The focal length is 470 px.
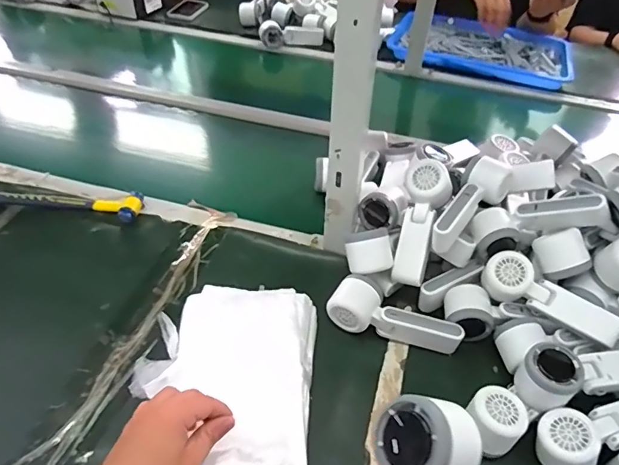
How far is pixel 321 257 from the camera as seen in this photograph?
0.67 meters

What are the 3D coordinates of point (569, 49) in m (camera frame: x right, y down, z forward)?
(0.700, -0.490, 1.236)

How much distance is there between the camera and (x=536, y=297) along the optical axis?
0.56 m

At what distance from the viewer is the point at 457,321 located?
566 millimetres

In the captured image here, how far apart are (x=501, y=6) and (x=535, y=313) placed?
102.2 centimetres

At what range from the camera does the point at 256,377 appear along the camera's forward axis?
0.50m

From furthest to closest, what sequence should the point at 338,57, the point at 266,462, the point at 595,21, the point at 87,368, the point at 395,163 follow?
1. the point at 595,21
2. the point at 395,163
3. the point at 87,368
4. the point at 338,57
5. the point at 266,462

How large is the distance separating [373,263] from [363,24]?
27.7 cm

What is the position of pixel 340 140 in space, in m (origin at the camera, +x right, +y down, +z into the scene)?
(0.038, -0.110, 0.564)

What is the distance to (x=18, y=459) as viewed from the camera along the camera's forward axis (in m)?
0.48

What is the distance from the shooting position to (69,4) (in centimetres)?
140.1

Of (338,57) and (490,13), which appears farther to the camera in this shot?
(490,13)

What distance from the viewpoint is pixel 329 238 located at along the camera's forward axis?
2.283 feet

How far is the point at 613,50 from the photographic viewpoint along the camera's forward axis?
1372mm

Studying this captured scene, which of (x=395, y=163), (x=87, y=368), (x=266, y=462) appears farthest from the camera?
(x=395, y=163)

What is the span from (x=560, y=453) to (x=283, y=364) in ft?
0.97

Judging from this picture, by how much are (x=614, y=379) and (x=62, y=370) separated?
2.041 feet

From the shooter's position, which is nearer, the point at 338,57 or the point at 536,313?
the point at 338,57

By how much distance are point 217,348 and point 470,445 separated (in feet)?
1.00

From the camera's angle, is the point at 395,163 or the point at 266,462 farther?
the point at 395,163

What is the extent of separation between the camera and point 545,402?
0.48 meters

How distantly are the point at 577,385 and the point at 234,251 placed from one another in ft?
1.52

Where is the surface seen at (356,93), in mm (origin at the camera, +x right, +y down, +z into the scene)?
(53, -155, 528)
